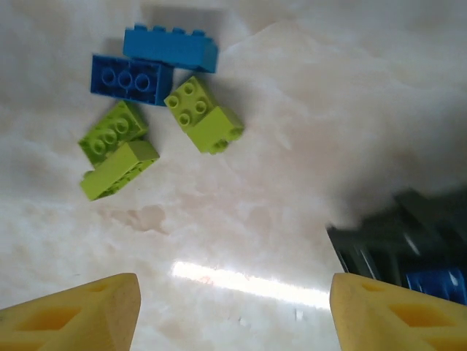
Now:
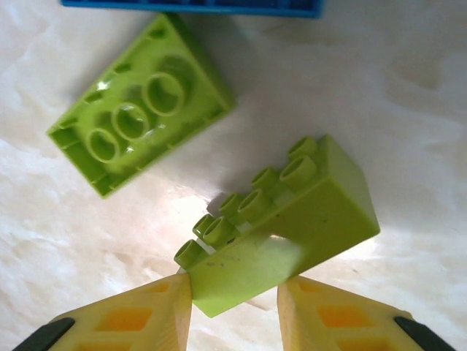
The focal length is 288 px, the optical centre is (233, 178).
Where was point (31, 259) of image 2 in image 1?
[50, 222]
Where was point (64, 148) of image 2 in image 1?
[83, 148]
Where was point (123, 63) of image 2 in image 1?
[109, 115]
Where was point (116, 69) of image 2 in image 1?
[106, 117]
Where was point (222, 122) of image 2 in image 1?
[145, 138]
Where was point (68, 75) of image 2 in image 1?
[89, 122]
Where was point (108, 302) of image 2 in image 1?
on the gripper
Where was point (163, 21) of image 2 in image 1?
[122, 102]
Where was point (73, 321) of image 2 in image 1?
on the gripper
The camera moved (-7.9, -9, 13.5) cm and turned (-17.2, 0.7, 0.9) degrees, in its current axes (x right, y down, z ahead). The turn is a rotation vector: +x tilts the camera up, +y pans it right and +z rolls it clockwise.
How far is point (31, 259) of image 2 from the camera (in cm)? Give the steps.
In image 1: (50, 222)
Lens distortion: small
Without the rotation = (50, 222) rotated by (17.2, -0.7, -0.9) degrees = (45, 138)
Disparity in y = 138 - 259 = -121 px
Pixels from centre = 138 - 178 = -40 px
Depth = (focal length × move down - pixels from centre × move ahead) / disparity = (288 × (-9) - (-40) × 13.5) / (-121) = (-2592 - (-540)) / (-121) = -2052 / (-121) = 17.0 cm
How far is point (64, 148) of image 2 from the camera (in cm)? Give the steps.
In image 1: (83, 148)
Lens distortion: small
Without the rotation = (83, 148) rotated by (17.2, -0.7, -0.9) degrees = (65, 57)
Disparity in y = 57 - 148 = -91 px
Pixels from centre = 57 - 178 = -121 px
Depth = (focal length × move down - pixels from centre × move ahead) / disparity = (288 × (-9) - (-121) × 13.5) / (-91) = (-2592 - (-1633.5)) / (-91) = -958.5 / (-91) = 10.5 cm
